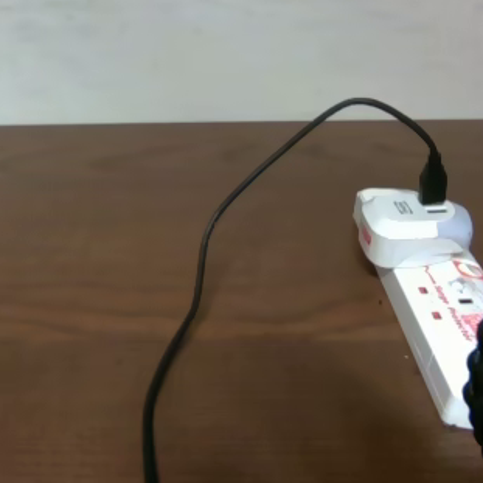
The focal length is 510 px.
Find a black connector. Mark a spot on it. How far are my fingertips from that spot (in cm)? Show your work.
Where the fingertips would meet: at (208, 386), depth: about 9.5 cm
Black connector: at (434, 180), depth: about 33.3 cm
Forward = object depth - fingertip depth = 33.3 - 9.5 = 23.8 cm
Right of the fingertips: about 14.9 cm
Down from the fingertips: about -4.8 cm
Distance = sqrt(forward^2 + right^2 + down^2) = sqrt(23.8^2 + 14.9^2 + (-4.8)^2) = 28.5 cm
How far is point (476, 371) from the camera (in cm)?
9.2
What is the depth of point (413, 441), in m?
0.26
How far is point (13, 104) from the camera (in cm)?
60.8
